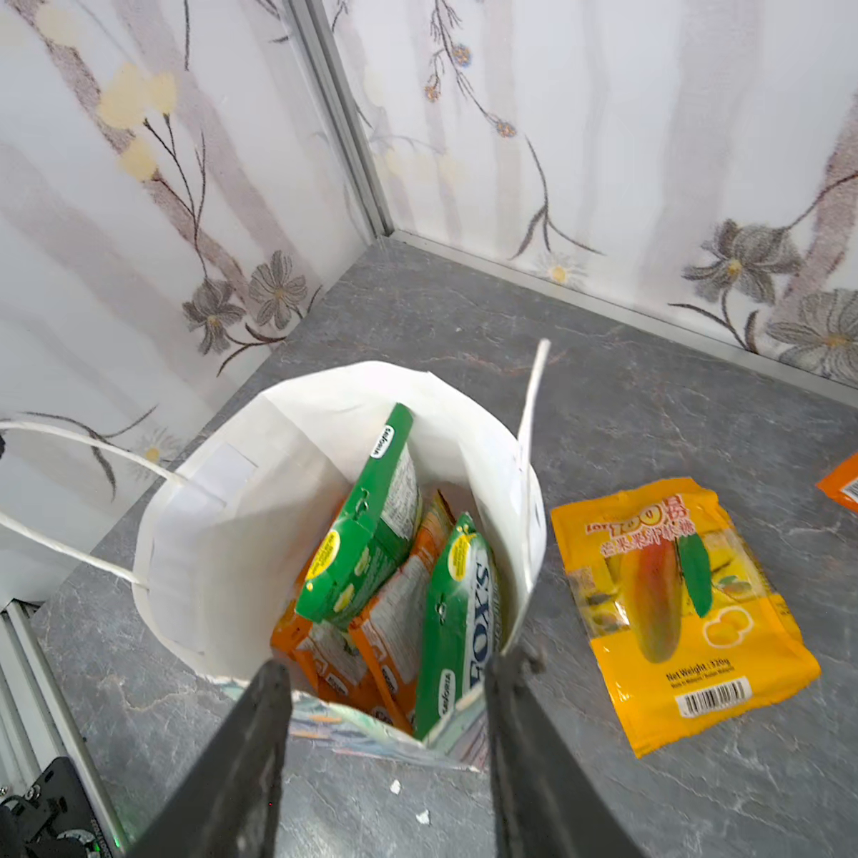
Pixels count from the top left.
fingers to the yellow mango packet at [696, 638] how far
I'd put it at 35.5 cm.
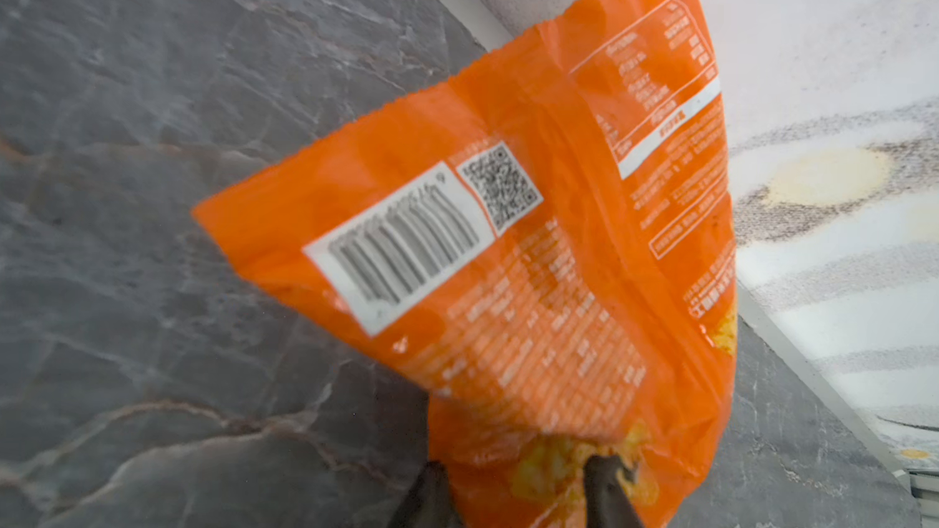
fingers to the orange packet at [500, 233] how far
I'd put it at 5.5 cm.
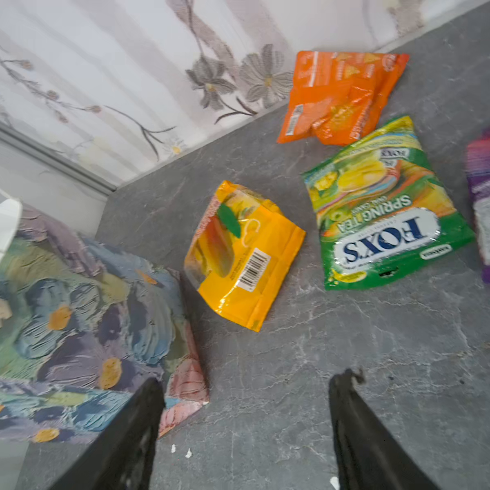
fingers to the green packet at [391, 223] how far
I'd put it at 23.7 cm.
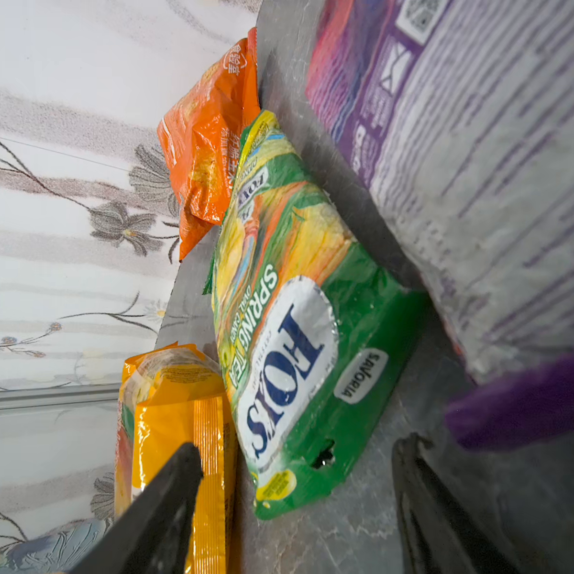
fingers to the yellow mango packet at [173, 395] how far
I'd put it at 13.3 cm.
